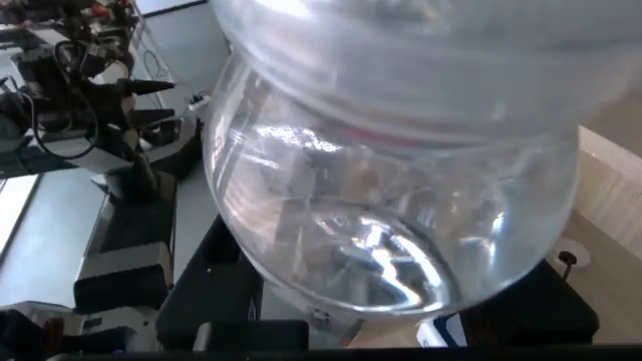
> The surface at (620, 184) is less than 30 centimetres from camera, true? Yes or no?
No
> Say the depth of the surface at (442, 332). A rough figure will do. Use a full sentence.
The distance between the camera and the surface at (442, 332) comes out to 39 centimetres.
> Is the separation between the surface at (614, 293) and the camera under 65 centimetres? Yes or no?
Yes
